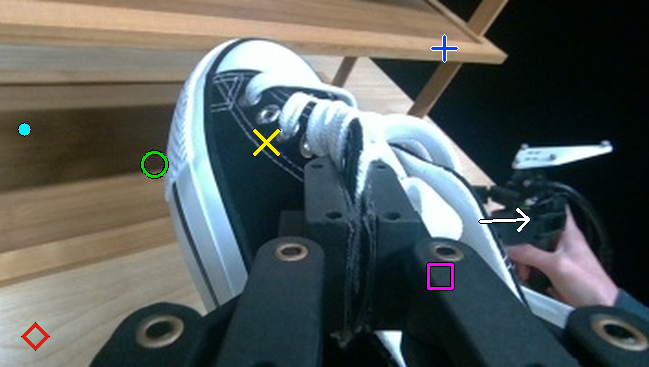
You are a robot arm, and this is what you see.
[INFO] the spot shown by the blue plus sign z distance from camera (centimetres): 35.5
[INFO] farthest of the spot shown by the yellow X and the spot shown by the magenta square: spot shown by the yellow X
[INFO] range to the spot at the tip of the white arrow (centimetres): 41.7
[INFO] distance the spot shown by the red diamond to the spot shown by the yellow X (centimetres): 21.9
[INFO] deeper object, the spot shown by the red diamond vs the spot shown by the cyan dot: spot shown by the cyan dot
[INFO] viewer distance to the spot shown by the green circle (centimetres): 36.8
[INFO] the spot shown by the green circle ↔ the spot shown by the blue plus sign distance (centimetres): 28.6
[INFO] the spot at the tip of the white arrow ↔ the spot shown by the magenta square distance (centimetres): 39.9
